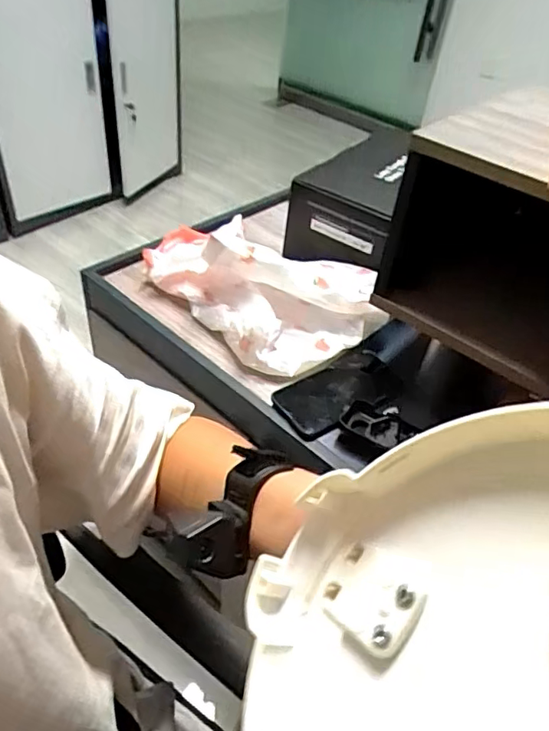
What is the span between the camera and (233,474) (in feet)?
1.119

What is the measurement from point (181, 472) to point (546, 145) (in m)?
0.477

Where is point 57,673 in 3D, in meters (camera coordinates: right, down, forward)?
(-0.120, 0.170, 0.303)

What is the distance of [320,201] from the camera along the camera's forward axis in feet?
2.524

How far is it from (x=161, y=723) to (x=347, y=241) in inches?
23.98

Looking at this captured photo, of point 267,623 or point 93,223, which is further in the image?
point 93,223

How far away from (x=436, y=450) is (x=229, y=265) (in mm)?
573

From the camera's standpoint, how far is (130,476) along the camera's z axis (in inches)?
14.49

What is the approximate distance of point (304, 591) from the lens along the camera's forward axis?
228 mm

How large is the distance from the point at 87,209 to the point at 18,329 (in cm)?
216.6

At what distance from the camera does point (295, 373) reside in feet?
2.330

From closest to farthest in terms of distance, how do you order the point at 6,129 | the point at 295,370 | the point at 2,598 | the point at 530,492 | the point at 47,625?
the point at 530,492, the point at 2,598, the point at 47,625, the point at 295,370, the point at 6,129

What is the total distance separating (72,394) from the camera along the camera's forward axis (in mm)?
304

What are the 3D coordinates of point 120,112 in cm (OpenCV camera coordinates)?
(-53.9, -88.9, 192.7)

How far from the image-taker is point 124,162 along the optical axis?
2083 mm

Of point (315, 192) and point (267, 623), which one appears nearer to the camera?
point (267, 623)

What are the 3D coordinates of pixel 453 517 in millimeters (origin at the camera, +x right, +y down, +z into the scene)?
(70, 59, 215)

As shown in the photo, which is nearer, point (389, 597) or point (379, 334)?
point (389, 597)

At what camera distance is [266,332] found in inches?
26.95

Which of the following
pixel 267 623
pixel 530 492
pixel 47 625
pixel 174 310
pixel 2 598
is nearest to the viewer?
pixel 530 492

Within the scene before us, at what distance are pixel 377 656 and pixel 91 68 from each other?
6.638ft

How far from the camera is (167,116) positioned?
2136 mm

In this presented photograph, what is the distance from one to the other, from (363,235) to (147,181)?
1.669 meters
